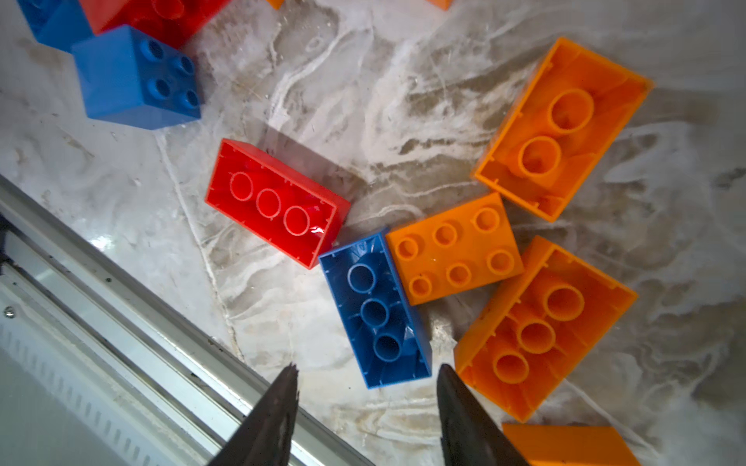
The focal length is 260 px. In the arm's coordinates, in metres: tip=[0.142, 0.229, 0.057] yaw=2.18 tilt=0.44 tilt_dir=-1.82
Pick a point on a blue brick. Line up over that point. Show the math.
Blue brick: pixel (384, 329)
Going straight down, the gripper lands at: (381, 341)
Error right in the picture ≈ 0.001 m
Error up in the picture ≈ 0.005 m
Picture right, in the arm's axes = (cos(yaw), sin(yaw)) = (cos(2.18), sin(2.18)) = (-0.572, 0.820)
Picture up, in the arm's axes = (-sin(yaw), cos(yaw)) = (-0.820, -0.572)
Move = error right × picture right + error up × picture up = 0.001 × (-0.572, 0.820) + 0.005 × (-0.820, -0.572) = (-0.005, -0.002) m
New position = tip + move = (0.142, 0.229) + (-0.005, -0.002) = (0.137, 0.227) m
Distance to move = √((-0.005)² + (-0.002)²) = 0.005 m
Lined up to begin with (within 0.02 m)? 0.005 < 0.02, so yes
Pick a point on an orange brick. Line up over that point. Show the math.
Orange brick: pixel (454, 251)
Going straight down, the gripper lands at: (381, 341)
Error right in the picture ≈ 0.030 m
Error up in the picture ≈ 0.041 m
Picture right, in the arm's axes = (cos(yaw), sin(yaw)) = (cos(2.18), sin(2.18)) = (-0.572, 0.820)
Picture up, in the arm's axes = (-sin(yaw), cos(yaw)) = (-0.820, -0.572)
Move = error right × picture right + error up × picture up = 0.030 × (-0.572, 0.820) + 0.041 × (-0.820, -0.572) = (-0.051, 0.001) m
New position = tip + move = (0.142, 0.229) + (-0.051, 0.001) = (0.091, 0.230) m
Distance to move = √((-0.051)² + 0.001²) = 0.051 m
Lined up to begin with (within 0.02 m)? 0.051 ≥ 0.02, so no
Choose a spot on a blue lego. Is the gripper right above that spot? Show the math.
Blue lego: pixel (60, 15)
Going straight down, the gripper lands at: (381, 341)
Error right in the picture ≈ -0.173 m
Error up in the picture ≈ 0.151 m
Picture right, in the arm's axes = (cos(yaw), sin(yaw)) = (cos(2.18), sin(2.18)) = (-0.572, 0.820)
Picture up, in the arm's axes = (-sin(yaw), cos(yaw)) = (-0.820, -0.572)
Move = error right × picture right + error up × picture up = -0.173 × (-0.572, 0.820) + 0.151 × (-0.820, -0.572) = (-0.025, -0.228) m
New position = tip + move = (0.142, 0.229) + (-0.025, -0.228) = (0.117, 0.001) m
Distance to move = √((-0.025)² + (-0.228)²) = 0.229 m
Lined up (within 0.02 m)? 0.229 ≥ 0.02, so no
